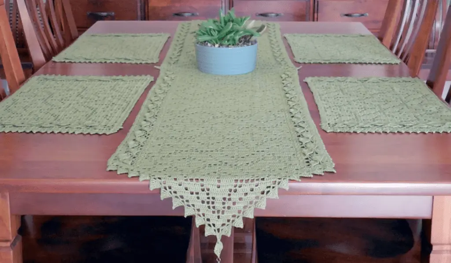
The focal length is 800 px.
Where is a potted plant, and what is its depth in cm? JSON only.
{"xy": [227, 44], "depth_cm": 231.6}
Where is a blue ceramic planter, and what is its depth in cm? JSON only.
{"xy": [226, 59], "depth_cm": 231.1}
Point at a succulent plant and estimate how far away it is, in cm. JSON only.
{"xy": [228, 30], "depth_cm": 228.5}
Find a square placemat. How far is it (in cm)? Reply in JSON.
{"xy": [115, 49], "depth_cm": 266.2}
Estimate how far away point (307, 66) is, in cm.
244.4
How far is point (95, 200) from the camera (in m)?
1.768
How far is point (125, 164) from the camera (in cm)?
176.5
